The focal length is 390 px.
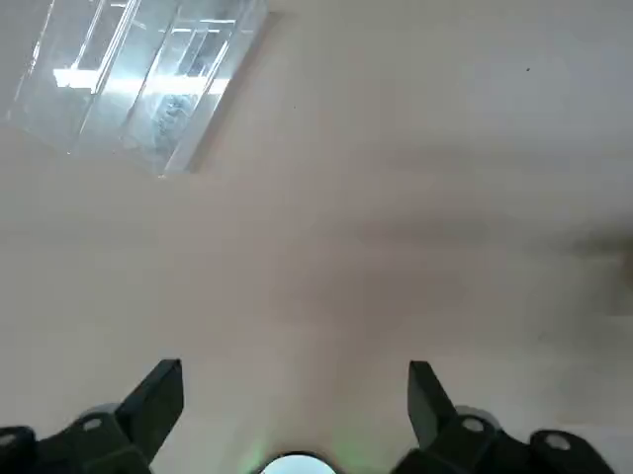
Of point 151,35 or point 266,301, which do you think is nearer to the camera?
point 151,35

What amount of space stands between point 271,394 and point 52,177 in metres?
0.471

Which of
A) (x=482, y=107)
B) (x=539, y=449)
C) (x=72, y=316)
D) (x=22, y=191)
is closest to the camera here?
(x=539, y=449)

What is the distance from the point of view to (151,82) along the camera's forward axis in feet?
1.592

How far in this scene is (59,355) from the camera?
2.066ft

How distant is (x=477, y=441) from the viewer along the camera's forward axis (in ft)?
0.292

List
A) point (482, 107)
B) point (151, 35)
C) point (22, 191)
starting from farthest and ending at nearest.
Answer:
1. point (22, 191)
2. point (482, 107)
3. point (151, 35)

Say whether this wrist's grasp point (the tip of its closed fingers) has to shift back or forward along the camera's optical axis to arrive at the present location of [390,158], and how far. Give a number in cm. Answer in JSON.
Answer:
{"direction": "forward", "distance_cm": 36.6}

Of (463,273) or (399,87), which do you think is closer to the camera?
(399,87)

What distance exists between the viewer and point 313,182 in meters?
0.535

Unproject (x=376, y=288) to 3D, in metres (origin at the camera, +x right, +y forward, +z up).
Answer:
(0.088, 0.582, -0.070)

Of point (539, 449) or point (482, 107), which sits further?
point (482, 107)

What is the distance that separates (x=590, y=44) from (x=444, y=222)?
0.919ft

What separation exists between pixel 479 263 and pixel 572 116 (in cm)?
22.9

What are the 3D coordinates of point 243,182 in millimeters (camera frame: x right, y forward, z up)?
(-104, 537, 84)

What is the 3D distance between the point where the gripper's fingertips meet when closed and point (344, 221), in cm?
40.5

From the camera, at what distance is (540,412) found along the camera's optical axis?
64.3cm

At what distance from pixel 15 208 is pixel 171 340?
0.298 m

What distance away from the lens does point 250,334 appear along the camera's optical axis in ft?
2.003

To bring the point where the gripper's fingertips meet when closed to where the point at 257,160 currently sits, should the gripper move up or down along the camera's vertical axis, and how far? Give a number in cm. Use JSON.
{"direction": "up", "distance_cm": 16.4}

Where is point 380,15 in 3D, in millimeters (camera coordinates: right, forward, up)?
(77, 470, 281)

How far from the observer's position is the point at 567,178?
525mm

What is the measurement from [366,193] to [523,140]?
0.221 m

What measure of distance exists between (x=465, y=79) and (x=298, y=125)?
0.734 ft

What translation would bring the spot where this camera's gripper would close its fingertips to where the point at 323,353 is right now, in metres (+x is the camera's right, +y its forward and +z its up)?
(0.017, 0.462, -0.128)

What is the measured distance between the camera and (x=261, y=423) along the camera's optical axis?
664 millimetres

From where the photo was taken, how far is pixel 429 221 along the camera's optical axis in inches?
21.57
